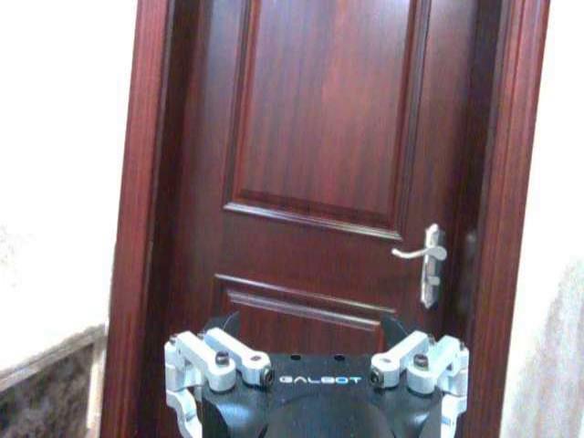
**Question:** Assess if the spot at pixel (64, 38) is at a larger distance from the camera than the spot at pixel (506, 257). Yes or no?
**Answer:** Yes.

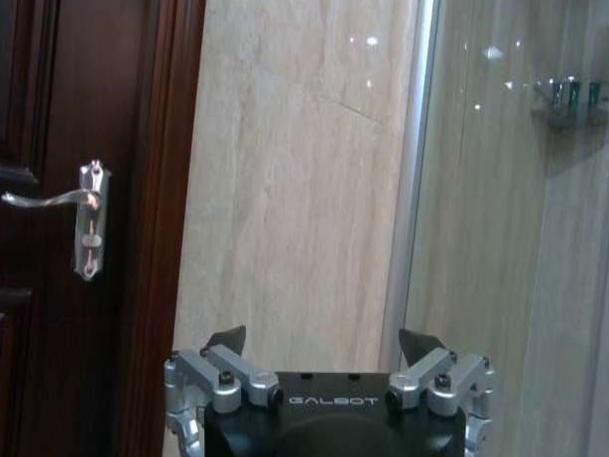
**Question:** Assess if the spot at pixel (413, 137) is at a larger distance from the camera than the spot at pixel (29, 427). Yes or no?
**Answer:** Yes.

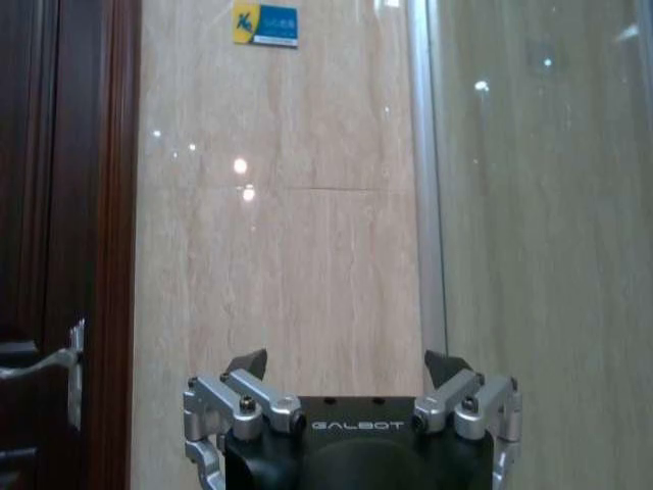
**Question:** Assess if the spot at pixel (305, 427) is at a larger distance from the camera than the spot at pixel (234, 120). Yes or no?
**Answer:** No.

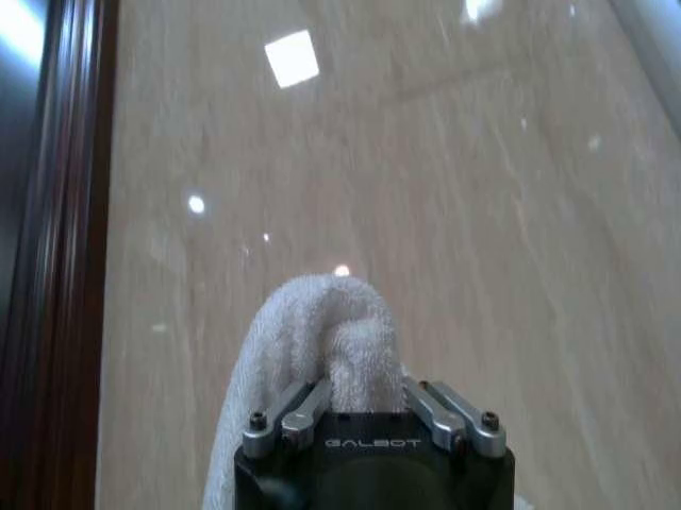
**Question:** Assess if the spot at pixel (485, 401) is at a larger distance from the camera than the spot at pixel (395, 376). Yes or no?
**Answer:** Yes.

